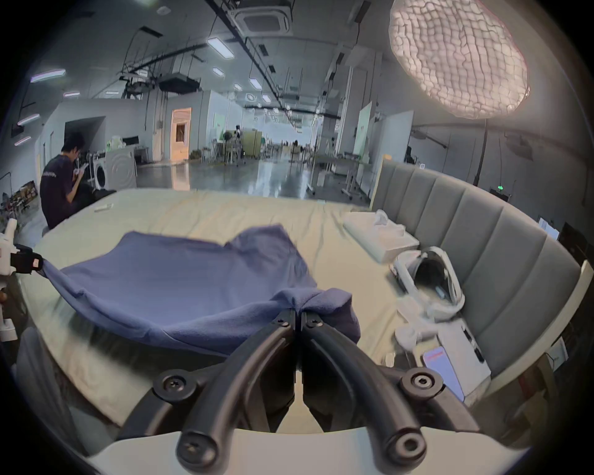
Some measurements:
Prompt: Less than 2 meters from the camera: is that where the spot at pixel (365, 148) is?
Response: no

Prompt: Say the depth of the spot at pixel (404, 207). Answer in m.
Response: 0.73 meters

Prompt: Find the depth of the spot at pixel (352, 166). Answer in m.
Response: 3.21 meters

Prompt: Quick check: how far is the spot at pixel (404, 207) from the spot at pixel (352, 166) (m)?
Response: 2.85 meters

